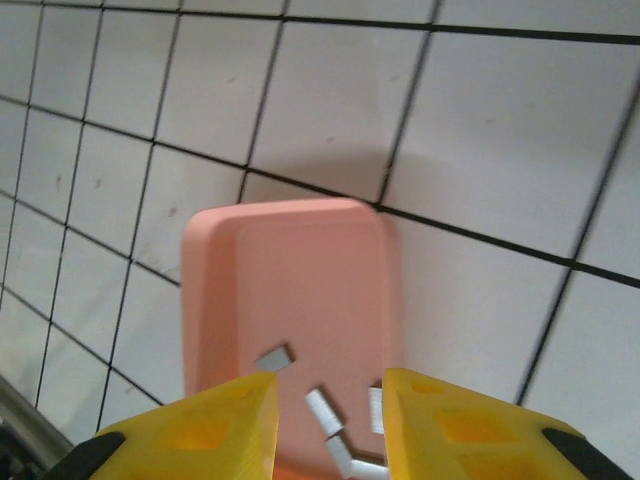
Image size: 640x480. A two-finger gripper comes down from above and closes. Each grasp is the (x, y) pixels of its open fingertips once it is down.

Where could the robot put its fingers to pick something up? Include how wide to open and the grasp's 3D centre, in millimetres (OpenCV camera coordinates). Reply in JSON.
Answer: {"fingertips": [[231, 182], [270, 250]], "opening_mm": 54, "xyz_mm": [-44, -18, 252]}

